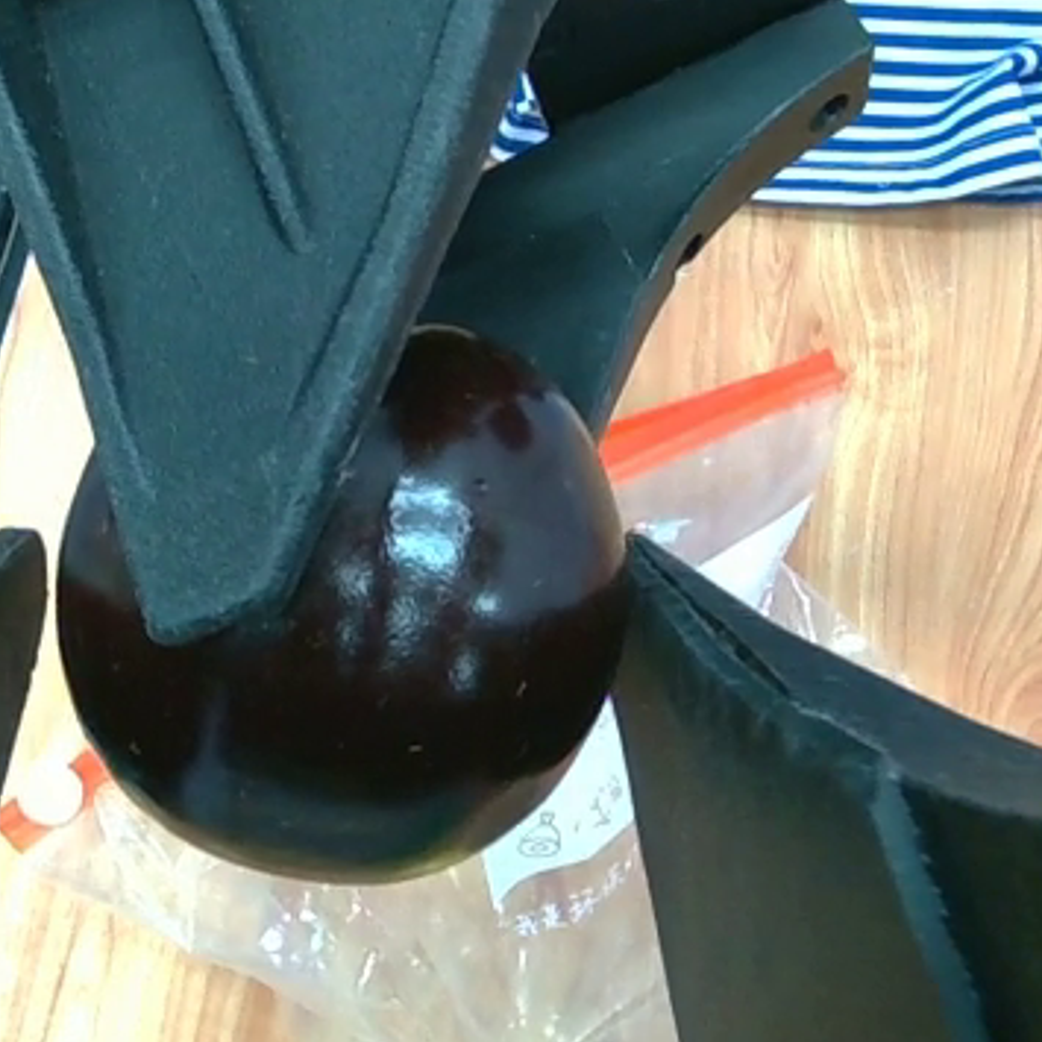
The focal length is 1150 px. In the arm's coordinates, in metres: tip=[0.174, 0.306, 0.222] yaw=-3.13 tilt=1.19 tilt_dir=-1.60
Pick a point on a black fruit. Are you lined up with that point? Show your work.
Black fruit: at (371, 729)
Where the gripper would land if it went straight down: (317, 562)
Offset right in the image ~ 0.003 m
Offset up in the image ~ -0.022 m
Image right, in the arm's axes = (cos(yaw), sin(yaw)) = (cos(-3.13), sin(-3.13)) = (-1.000, -0.012)
Image up, in the arm's axes = (-sin(yaw), cos(yaw)) = (0.012, -1.000)
Move = offset right * image right + offset up * image up = 0.003 * (-1.000, -0.012) + (-0.022) * (0.012, -1.000) = (-0.003, 0.022) m
Goal = tip + move = (0.174, 0.306) + (-0.003, 0.022) = (0.171, 0.328) m
Length of the move = sqrt((-0.003)**2 + 0.022**2) = 0.022 m
Lined up (within 0.02 m)? 0.022 >= 0.02, so no
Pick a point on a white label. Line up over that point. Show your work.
White label: at (588, 814)
Where the gripper would land if it went straight down: (317, 562)
Offset right in the image ~ 0.072 m
Offset up in the image ~ -0.034 m
Image right, in the arm's axes = (cos(yaw), sin(yaw)) = (cos(-3.13), sin(-3.13)) = (-1.000, -0.012)
Image up, in the arm's axes = (-sin(yaw), cos(yaw)) = (0.012, -1.000)
Move = offset right * image right + offset up * image up = 0.072 * (-1.000, -0.012) + (-0.034) * (0.012, -1.000) = (-0.072, 0.033) m
Goal = tip + move = (0.174, 0.306) + (-0.072, 0.033) = (0.102, 0.339) m
Length of the move = sqrt((-0.072)**2 + 0.033**2) = 0.079 m
Lined up before the move (within 0.02 m)? 0.079 >= 0.02, so no
